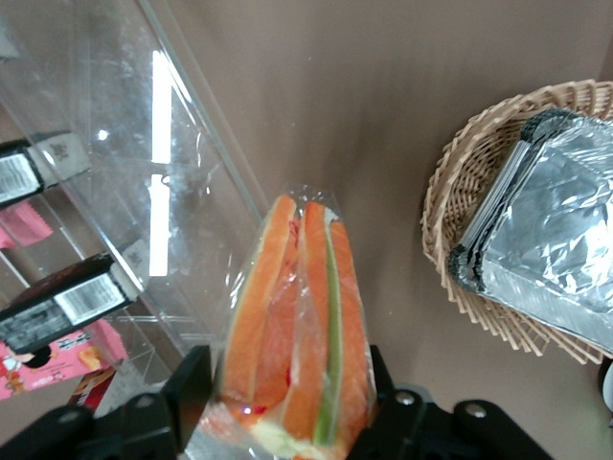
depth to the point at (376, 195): 35.6cm
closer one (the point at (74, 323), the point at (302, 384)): the point at (302, 384)
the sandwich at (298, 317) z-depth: 13.4cm
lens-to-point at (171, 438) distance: 8.3cm
